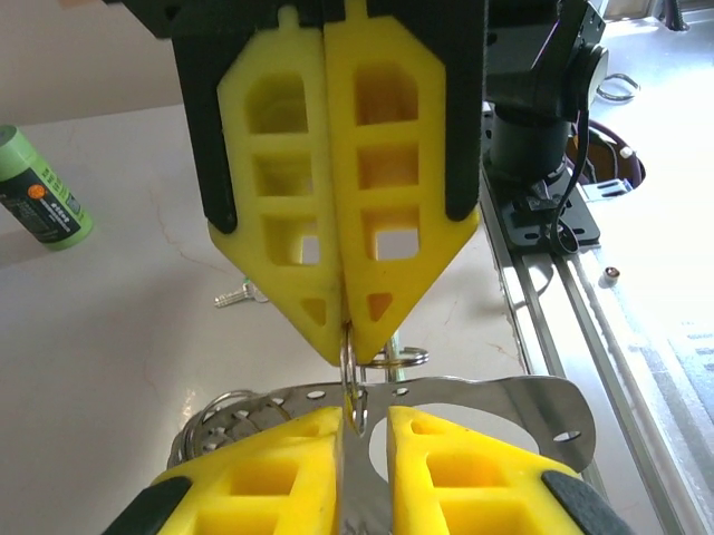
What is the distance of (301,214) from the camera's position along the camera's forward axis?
0.079 metres

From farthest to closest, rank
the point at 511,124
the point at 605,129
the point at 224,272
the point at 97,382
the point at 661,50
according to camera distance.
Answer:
the point at 661,50
the point at 605,129
the point at 224,272
the point at 511,124
the point at 97,382

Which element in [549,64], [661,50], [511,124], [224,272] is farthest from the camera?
[661,50]

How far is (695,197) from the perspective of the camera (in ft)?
1.169

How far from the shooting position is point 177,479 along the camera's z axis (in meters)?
0.066

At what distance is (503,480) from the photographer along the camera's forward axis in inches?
2.55

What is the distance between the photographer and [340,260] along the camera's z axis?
0.082 meters

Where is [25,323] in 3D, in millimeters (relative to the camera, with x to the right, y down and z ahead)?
(-278, 48, 363)

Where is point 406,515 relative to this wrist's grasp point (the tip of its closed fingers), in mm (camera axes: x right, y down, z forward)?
(5, -2, -35)

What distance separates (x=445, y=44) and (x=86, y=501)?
315mm

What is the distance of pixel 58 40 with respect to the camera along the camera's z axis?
61.1 cm

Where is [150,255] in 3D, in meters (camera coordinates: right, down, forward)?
(-0.189, -0.010, 0.397)

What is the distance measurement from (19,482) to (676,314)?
439 millimetres

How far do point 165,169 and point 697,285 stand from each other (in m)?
0.503

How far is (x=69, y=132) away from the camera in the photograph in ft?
1.896

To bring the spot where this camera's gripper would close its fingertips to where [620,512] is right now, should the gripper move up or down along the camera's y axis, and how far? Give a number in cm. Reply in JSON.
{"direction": "down", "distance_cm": 9.1}

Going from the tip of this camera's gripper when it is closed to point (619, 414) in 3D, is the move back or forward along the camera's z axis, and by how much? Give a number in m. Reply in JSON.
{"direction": "forward", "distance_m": 0.160}

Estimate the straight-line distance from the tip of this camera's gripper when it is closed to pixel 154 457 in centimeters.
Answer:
23.7

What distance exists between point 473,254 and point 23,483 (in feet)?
1.126

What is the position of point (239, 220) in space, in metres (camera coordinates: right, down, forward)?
(-0.022, -0.009, 0.081)

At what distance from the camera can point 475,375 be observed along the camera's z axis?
0.281 meters

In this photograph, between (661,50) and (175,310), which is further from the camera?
(661,50)

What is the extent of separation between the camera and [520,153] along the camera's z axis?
1.169 feet

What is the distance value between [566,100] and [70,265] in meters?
0.437

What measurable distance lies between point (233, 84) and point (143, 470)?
0.899 feet

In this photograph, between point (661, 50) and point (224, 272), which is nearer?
point (224, 272)
